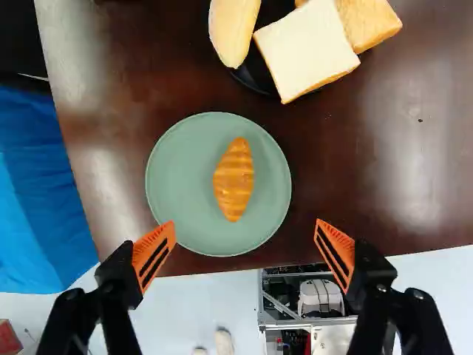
- With the gripper opened to 10 centimetres, will the croissant at (x=233, y=180) fit between the fingers? True or false?
- true
- What's the depth of the pale roll at (x=233, y=29) in this frame, in centimetres? A rough figure will do. Spell it out.
- twenty-three centimetres
- The croissant at (x=233, y=180), length end to end, in centimetres? A rough figure will do. Spell it out.
- fourteen centimetres
- Is it the dark plate at (x=250, y=79) or the white-faced slice at (x=306, y=48) that's closer to the camera?
- the white-faced slice
